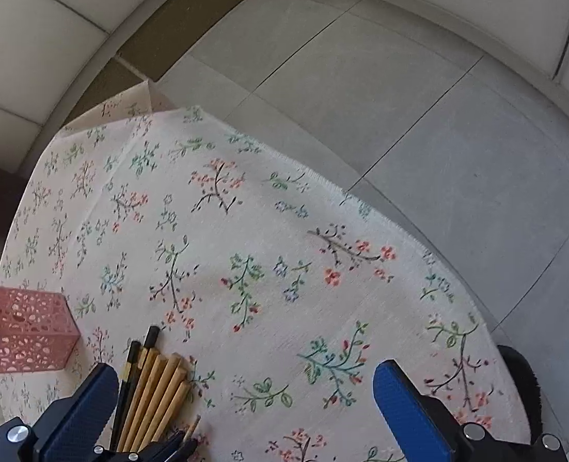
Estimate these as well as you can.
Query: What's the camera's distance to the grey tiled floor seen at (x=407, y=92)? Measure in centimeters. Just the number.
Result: 48.5
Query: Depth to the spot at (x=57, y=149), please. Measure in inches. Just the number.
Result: 14.4
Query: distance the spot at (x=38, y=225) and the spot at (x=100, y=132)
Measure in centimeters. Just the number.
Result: 16.4
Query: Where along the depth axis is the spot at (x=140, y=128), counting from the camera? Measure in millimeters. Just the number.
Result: 312
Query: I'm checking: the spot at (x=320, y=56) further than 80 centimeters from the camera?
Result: no
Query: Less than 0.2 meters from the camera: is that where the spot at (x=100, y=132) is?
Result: no
